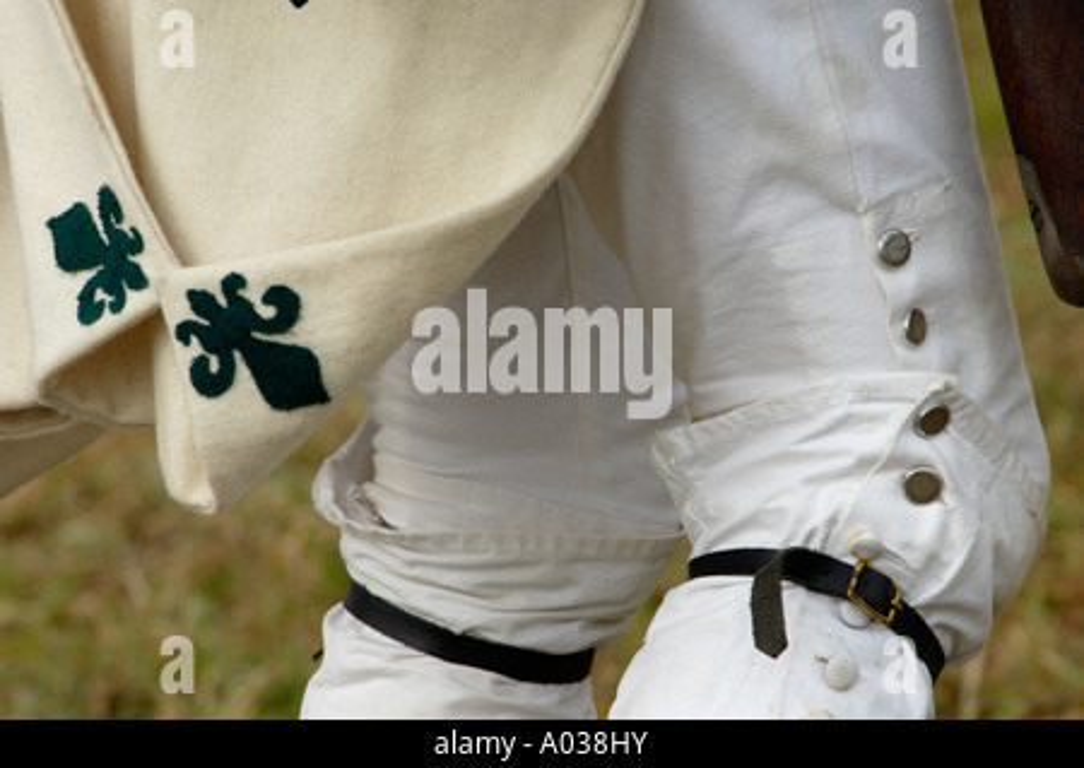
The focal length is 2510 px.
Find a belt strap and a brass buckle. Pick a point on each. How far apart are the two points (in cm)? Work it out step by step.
Belt strap: pixel (825, 583), depth ≈ 121.3 cm
Brass buckle: pixel (868, 605), depth ≈ 121.1 cm
Difference in the image plane ≈ 2.3 cm
Depth difference = 121.3 - 121.1 = 0.2 cm
Total distance = √(difference in the image plane² + depth difference²) = √(2.3² + 0.2²) = 2.3 cm
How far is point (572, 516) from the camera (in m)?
1.458
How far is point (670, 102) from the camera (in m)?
1.240
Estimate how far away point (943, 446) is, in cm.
121.8
